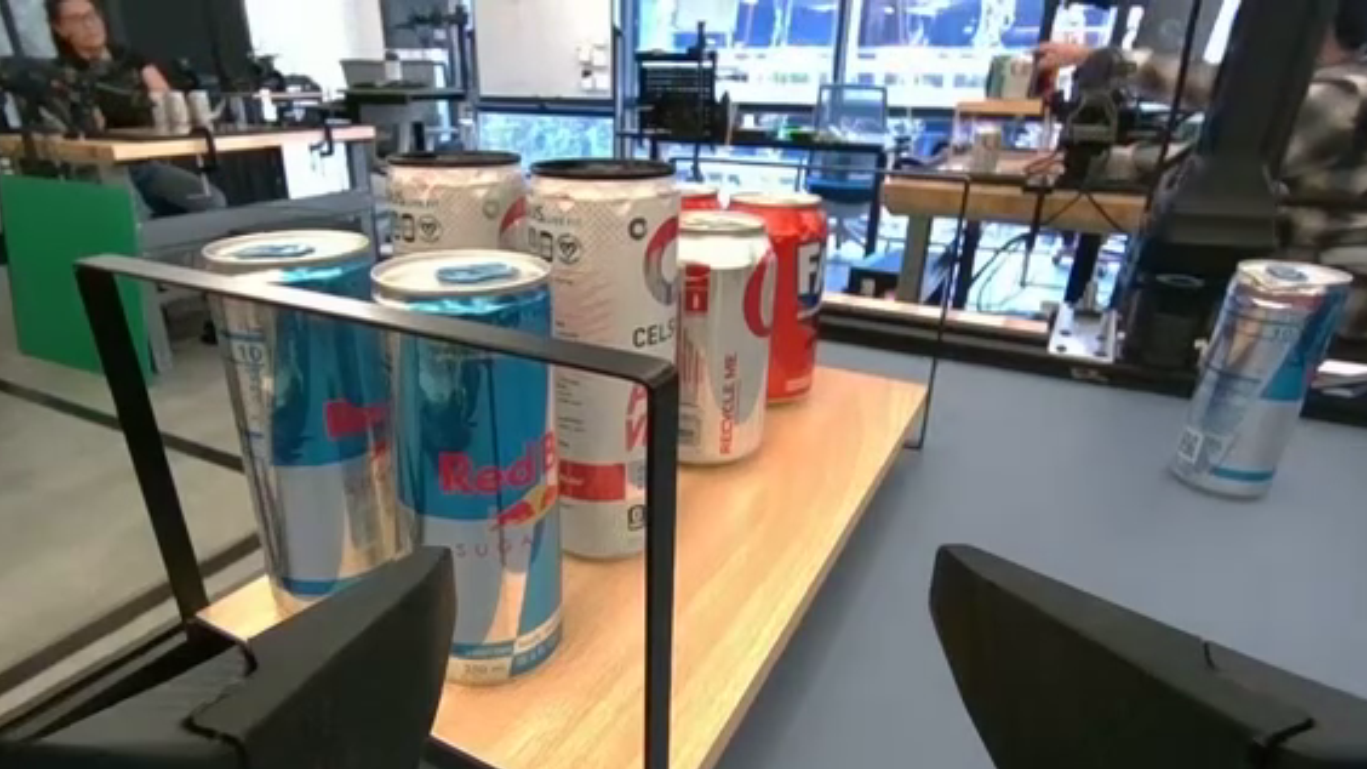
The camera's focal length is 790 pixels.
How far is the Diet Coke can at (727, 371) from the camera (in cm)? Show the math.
Real span ≈ 12.4 cm
Edge pixels: (727, 214), (727, 462)
Span in pixels = 462 - 214 = 248 px
Depth = focal length · real span / span in pixels = 790 · 12.4 / 248 = 39.5 cm
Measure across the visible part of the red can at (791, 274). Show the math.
Real span ≈ 11.8 cm
Edge pixels: (776, 194), (811, 380)
Span in pixels = √((811 - 776)² + (380 - 194)²) = 189 px
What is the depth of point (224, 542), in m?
1.995
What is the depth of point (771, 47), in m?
3.700
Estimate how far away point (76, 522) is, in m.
2.189
